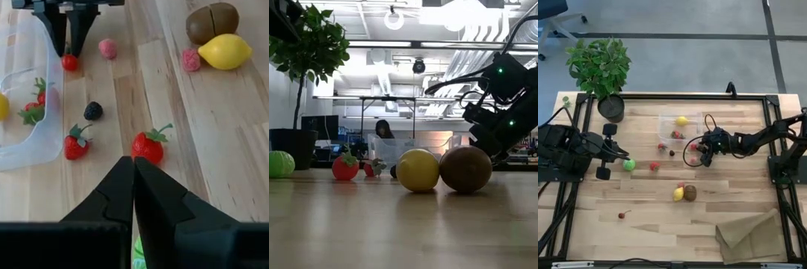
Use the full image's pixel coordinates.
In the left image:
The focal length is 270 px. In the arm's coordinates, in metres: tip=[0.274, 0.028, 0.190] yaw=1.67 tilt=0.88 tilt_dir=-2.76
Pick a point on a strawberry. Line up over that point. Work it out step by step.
Strawberry: pixel (39, 98)
Spot straight below the gripper: (182, 225)
Offset right in the image ≈ -0.188 m
Offset up in the image ≈ 0.185 m
Image right, in the arm's axes = (cos(yaw), sin(yaw)) = (cos(1.67), sin(1.67)) = (-0.099, 0.995)
Image up, in the arm's axes = (-sin(yaw), cos(yaw)) = (-0.995, -0.099)
Move = offset right × image right + offset up × image up = -0.188 × (-0.099, 0.995) + 0.185 × (-0.995, -0.099) = (-0.165, -0.205) m
Target = tip + move = (0.274, 0.028) + (-0.165, -0.205) = (0.109, -0.177) m
Length of the move = √((-0.165)² + (-0.205)²) = 0.263 m
Lined up already (within 0.02 m)? 0.263 ≥ 0.02, so no
